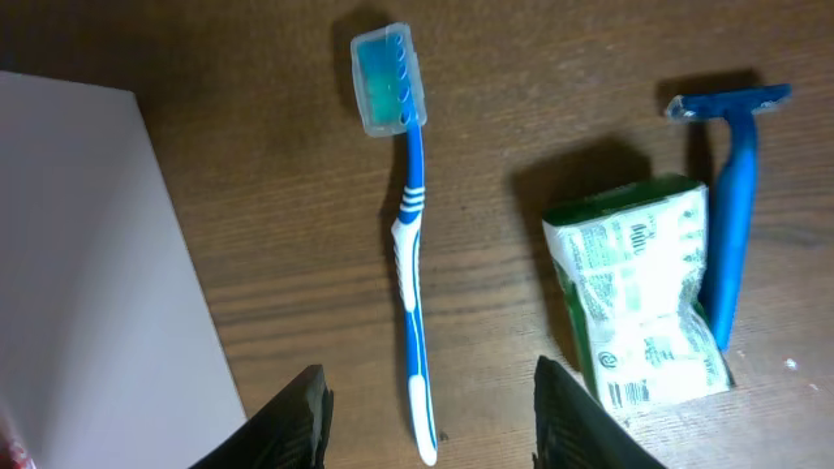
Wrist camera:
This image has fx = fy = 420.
If the green-and-white soap packet at [639, 306] were spun around to face directly away from the blue toothbrush at [411, 248], which side of the picture would it be facing, left or right? Answer in JSON.

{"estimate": "right"}

Would turning the camera right swing it toward or away from the blue razor at [729, 222]? Answer in JSON.

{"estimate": "toward"}

To keep the blue razor at [729, 222] in view, which half of the photo should you cover, the left or right? Answer in JSON.

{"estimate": "left"}

